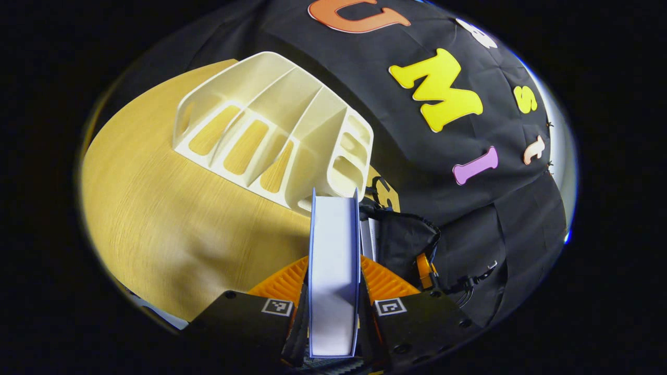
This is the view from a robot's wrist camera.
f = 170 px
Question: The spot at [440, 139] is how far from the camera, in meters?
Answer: About 0.549 m.

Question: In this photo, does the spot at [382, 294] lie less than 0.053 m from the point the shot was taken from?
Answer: No.

